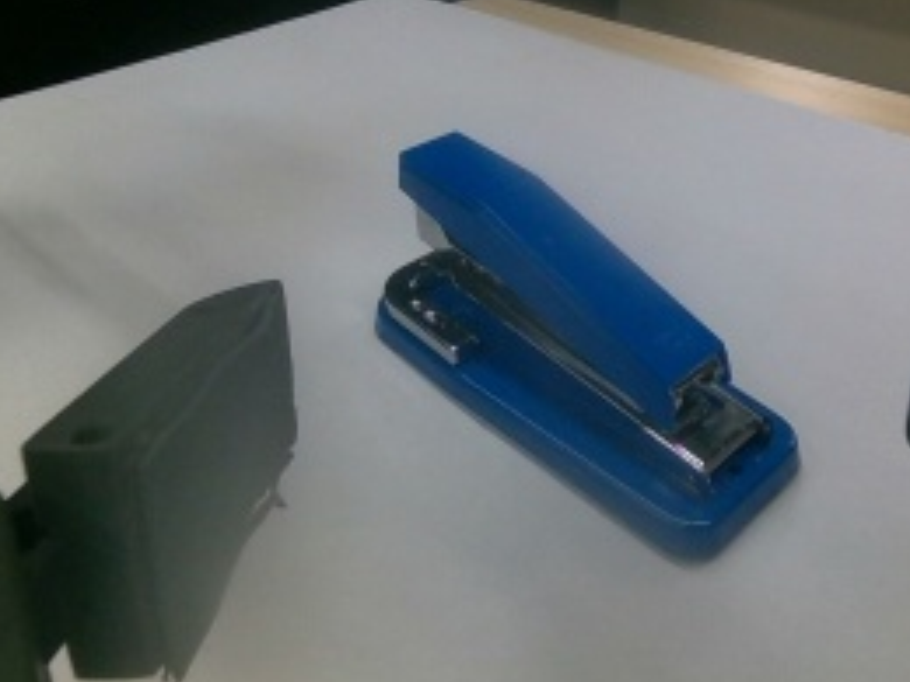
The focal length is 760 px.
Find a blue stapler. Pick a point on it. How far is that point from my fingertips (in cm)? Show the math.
Where the fingertips would meet: pixel (591, 312), depth ≈ 11.2 cm
Blue stapler: pixel (523, 313), depth ≈ 21.5 cm
Ahead = object depth - fingertip depth = 21.5 - 11.2 = 10.3 cm
Right of the fingertips ≈ -1.1 cm
Down from the fingertips ≈ 0.6 cm
Straight-line distance = √(ahead² + right² + down²) = √(10.3² + (-1.1)² + 0.6²) = 10.4 cm
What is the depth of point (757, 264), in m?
0.274
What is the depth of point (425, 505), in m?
0.193
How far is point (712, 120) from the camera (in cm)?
37.5
